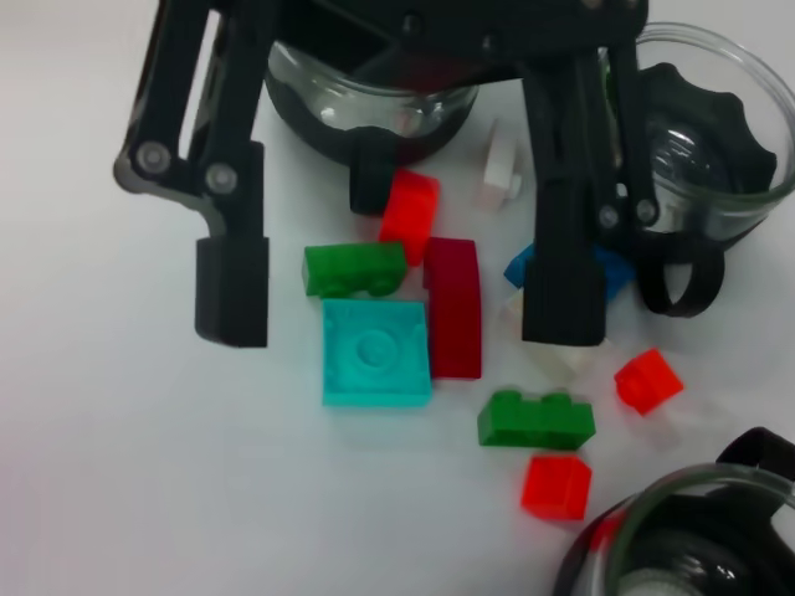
How much distance separates the camera from the teal block at pixel (375,352)? In centimetres, please. Round it.
23

What's the teal block at pixel (375,352)'s width? In centimetres, please. Round it.
3

Straight-line distance, the dark red block at pixel (455,308) to the teal block at pixel (375,352)? In centimetres, please. Round it.
3

how wide is the dark red block at pixel (455,308), more than 3 centimeters? (yes/no)
No.

